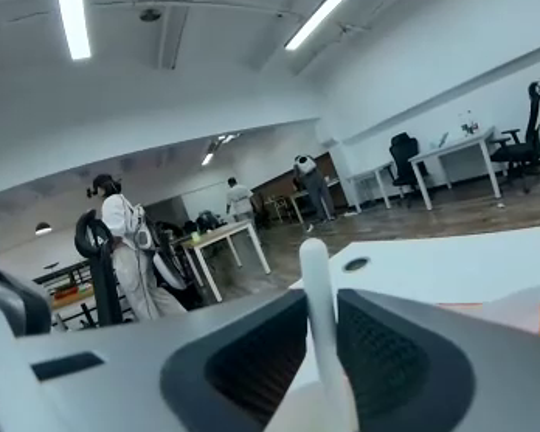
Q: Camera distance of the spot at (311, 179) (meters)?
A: 4.41 m
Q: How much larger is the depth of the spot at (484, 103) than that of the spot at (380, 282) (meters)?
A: 1.69 m
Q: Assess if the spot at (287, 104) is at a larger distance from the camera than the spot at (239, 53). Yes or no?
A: yes
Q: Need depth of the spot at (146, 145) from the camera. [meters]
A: 3.13 m
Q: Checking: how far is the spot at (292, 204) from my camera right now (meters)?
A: 5.57 m
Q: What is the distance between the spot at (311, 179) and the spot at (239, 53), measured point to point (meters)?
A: 2.64 m
